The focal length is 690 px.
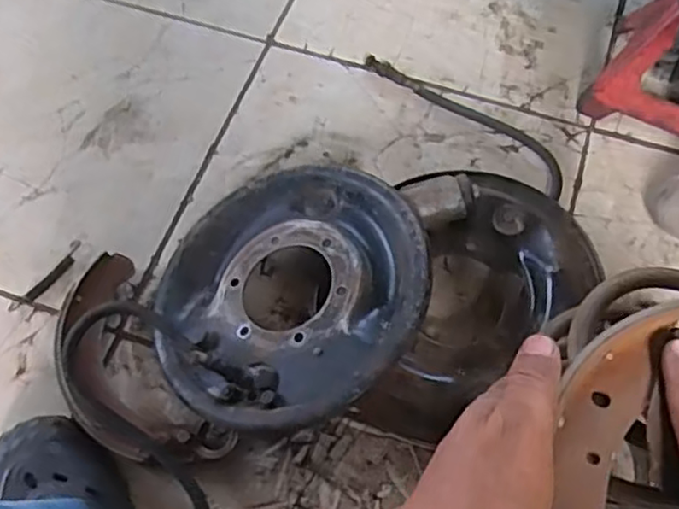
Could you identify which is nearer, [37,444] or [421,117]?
[37,444]

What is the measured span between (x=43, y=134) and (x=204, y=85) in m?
0.191

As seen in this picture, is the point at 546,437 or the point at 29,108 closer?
the point at 546,437

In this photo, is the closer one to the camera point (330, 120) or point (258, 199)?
point (258, 199)

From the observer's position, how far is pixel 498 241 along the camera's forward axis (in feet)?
2.210

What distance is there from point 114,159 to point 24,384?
26.1 cm

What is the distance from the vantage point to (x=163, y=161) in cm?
77.7

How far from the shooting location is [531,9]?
858mm

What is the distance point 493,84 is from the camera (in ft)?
2.673

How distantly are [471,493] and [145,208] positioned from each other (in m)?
0.560

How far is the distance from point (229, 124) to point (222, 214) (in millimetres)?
136

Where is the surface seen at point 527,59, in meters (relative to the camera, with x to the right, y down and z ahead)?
(0.228, -0.237, 0.828)

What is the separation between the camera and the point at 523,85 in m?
0.812

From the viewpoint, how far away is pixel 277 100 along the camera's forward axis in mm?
812

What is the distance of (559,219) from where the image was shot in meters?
0.676

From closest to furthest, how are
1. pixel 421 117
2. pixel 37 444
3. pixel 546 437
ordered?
pixel 546 437, pixel 37 444, pixel 421 117

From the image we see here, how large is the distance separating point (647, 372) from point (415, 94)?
53.9cm

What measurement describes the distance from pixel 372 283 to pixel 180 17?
46.3cm

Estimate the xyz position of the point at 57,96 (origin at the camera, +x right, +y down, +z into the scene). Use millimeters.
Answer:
(-332, -187, 817)

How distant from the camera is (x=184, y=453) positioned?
621 mm

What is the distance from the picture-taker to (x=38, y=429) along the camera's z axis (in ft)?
1.992

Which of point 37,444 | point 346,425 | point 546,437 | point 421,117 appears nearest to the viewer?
point 546,437

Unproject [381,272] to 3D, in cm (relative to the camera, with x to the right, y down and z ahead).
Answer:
(3.9, 1.6, 64.1)
